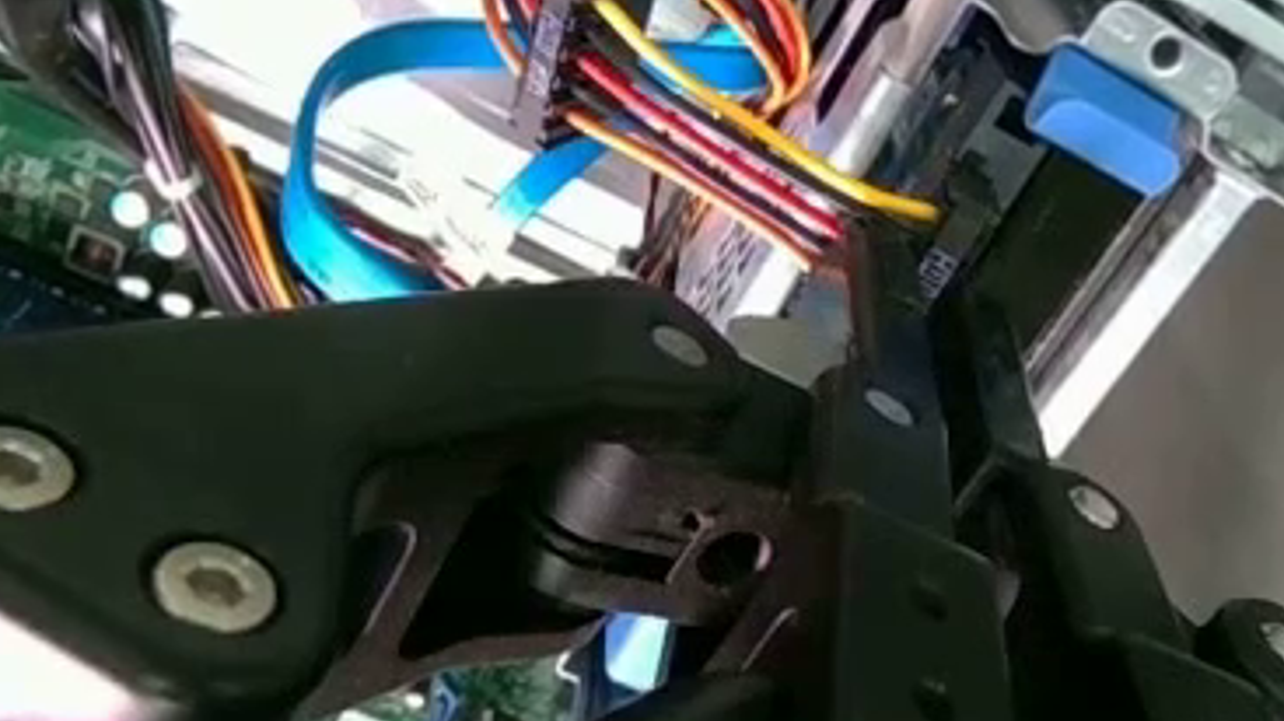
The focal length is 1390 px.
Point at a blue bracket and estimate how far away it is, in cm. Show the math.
Position in the image: (1107, 117)
Edge pixels: (1035, 81), (1183, 160)
Size in pixels = √((1183 - 1035)² + (160 - 81)²) = 168 px
Physical size ≈ 1.8 cm
Depth = focal length · physical size / size in pixels = 1390 · 1.8 / 168 = 14.9 cm
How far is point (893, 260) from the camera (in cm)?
15.3
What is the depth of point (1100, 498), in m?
0.13
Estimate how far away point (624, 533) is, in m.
0.12
